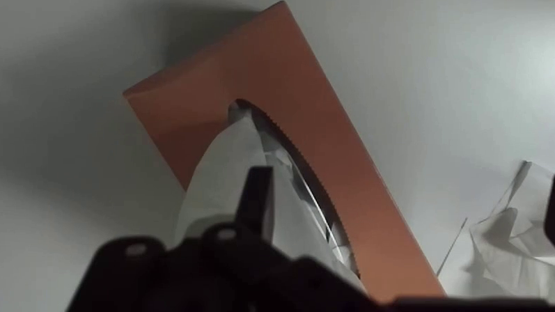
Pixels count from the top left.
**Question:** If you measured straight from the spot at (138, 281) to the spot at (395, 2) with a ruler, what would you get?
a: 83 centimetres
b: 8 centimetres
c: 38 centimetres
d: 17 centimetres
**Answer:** c

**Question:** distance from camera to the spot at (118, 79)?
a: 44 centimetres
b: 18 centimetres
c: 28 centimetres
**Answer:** a

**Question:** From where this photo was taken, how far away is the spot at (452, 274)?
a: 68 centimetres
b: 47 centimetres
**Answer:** b

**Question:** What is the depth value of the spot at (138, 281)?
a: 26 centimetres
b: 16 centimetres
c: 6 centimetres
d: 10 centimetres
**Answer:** d

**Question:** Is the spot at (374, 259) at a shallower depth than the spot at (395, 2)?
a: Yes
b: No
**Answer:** a

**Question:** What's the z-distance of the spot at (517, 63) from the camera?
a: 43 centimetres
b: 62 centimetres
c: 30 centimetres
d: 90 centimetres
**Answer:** a

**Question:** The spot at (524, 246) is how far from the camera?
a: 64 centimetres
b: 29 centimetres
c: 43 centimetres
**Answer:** c

